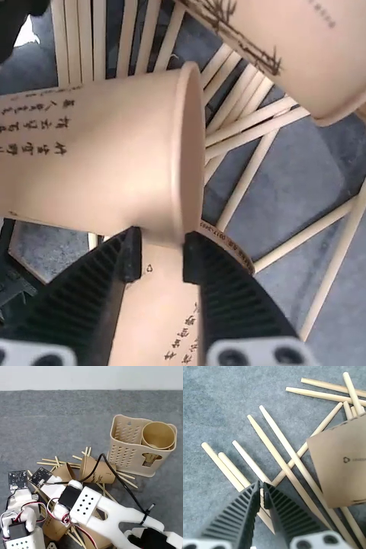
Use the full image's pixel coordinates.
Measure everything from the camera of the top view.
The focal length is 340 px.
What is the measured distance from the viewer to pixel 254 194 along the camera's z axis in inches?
7.68

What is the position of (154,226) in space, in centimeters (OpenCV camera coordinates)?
(-1.1, 1.6, 12.6)

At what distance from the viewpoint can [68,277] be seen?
0.10m

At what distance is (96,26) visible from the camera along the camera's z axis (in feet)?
0.52

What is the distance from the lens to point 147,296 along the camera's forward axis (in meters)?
0.15

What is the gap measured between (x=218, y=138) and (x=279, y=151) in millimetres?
36

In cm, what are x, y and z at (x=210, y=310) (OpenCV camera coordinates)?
(0.7, 3.3, 9.1)

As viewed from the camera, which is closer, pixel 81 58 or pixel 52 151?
pixel 52 151

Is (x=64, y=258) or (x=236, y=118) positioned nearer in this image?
(x=236, y=118)

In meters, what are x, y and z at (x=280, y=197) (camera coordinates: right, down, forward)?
(0.055, 0.008, 0.197)

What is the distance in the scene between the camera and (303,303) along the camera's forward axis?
224mm

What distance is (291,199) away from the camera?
0.20 metres

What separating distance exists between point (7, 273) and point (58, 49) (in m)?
0.13

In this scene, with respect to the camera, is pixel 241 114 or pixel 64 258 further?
pixel 64 258

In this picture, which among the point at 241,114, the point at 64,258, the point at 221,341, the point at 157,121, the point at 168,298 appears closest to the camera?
the point at 221,341

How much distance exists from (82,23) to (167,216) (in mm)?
101

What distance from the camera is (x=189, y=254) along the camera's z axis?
0.12m

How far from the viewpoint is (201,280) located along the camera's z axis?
0.335ft

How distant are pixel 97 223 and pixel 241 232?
0.321 ft

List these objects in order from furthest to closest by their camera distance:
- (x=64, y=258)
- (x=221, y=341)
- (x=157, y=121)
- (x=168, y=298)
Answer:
(x=64, y=258) > (x=168, y=298) > (x=157, y=121) > (x=221, y=341)

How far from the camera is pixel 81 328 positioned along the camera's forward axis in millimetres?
84

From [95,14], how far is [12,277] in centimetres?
15.4

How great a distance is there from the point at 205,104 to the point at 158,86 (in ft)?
0.20
